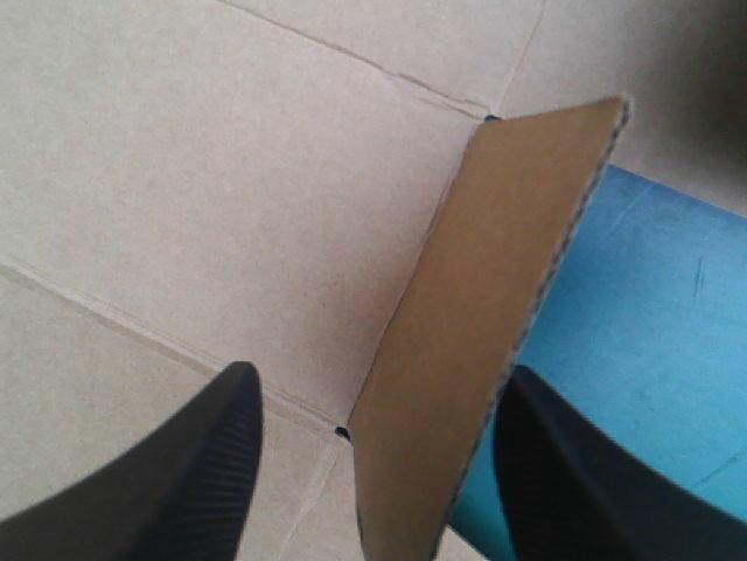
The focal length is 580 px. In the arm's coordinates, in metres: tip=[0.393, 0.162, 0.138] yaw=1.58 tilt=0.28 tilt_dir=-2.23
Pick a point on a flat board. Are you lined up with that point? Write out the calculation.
Flat board: at (175, 175)
Where the gripper would land: (407, 345)
Error right in the image: about -0.076 m
Error up in the image: about 0.043 m
Image right, in the arm's axes = (cos(yaw), sin(yaw)) = (cos(1.58), sin(1.58)) = (-0.009, 1.000)
Image up, in the arm's axes = (-sin(yaw), cos(yaw)) = (-1.000, -0.009)
Move = error right * image right + error up * image up = -0.076 * (-0.009, 1.000) + 0.043 * (-1.000, -0.009) = (-0.042, -0.076) m
New position = tip + move = (0.393, 0.162) + (-0.042, -0.076) = (0.351, 0.086) m
Length of the move = sqrt((-0.042)^2 + (-0.076)^2) = 0.087 m
Lined up (within 0.02 m)? 0.087 >= 0.02, so no
